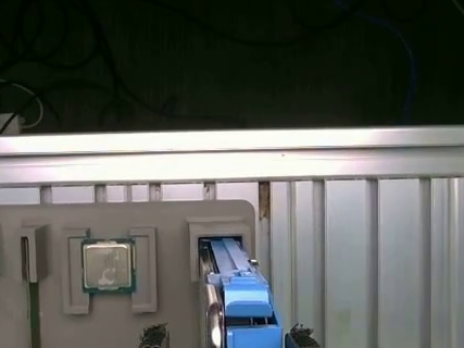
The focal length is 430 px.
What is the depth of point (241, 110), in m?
1.156
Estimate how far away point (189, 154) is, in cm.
31.4
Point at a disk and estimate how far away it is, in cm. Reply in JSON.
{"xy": [246, 328], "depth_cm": 15.6}
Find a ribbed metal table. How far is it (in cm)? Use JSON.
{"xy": [390, 238], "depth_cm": 31.7}
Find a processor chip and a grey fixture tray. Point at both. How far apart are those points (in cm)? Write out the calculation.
Processor chip: pixel (109, 265), depth ~ 29.4 cm
Grey fixture tray: pixel (174, 226), depth ~ 30.5 cm
Offset in the image plane ~ 5.1 cm
Depth offset = 30.5 - 29.4 = 1.1 cm
Total distance = sqrt(offset in the image plane**2 + depth offset**2) = sqrt(5.1**2 + 1.1**2) = 5.2 cm
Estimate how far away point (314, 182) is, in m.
0.316
